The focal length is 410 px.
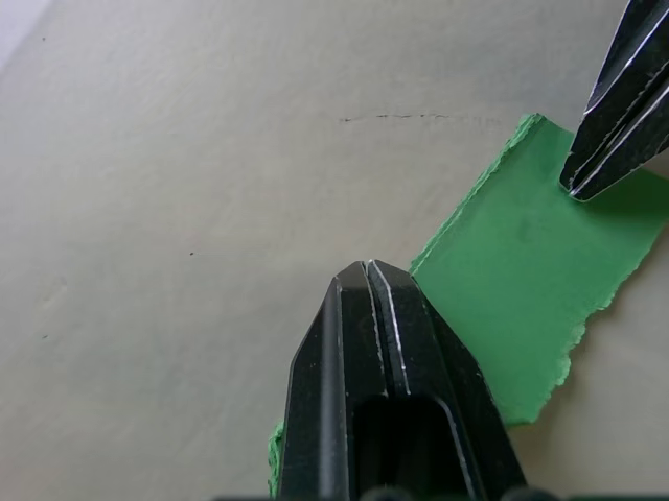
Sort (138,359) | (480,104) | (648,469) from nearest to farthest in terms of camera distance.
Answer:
1. (648,469)
2. (138,359)
3. (480,104)

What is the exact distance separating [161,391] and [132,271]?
0.034 metres

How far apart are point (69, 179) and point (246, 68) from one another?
67 millimetres

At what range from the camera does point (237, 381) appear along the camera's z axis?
3.82 inches

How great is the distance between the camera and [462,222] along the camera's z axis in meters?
0.107

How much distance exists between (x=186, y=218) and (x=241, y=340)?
4.1 centimetres

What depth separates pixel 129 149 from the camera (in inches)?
5.15

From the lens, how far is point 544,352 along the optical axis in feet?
0.299

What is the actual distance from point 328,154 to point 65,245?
0.265 feet

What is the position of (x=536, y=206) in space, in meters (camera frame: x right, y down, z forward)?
(0.052, -0.011, 0.106)

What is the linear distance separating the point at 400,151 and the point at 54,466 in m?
0.117

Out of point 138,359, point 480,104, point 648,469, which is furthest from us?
point 480,104

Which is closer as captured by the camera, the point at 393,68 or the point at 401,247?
the point at 401,247

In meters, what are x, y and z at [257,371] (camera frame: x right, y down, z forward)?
(-0.018, 0.029, 0.097)

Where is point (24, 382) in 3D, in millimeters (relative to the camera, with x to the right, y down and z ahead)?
(-77, 33, 102)

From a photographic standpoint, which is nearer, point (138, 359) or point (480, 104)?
point (138, 359)

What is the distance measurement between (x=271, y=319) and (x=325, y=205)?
0.035 meters

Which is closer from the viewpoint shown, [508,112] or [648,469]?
[648,469]

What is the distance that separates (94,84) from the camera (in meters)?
0.145

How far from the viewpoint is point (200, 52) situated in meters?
0.146

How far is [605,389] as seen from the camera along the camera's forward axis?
8.7 cm

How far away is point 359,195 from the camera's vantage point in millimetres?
115

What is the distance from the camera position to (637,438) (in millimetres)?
82
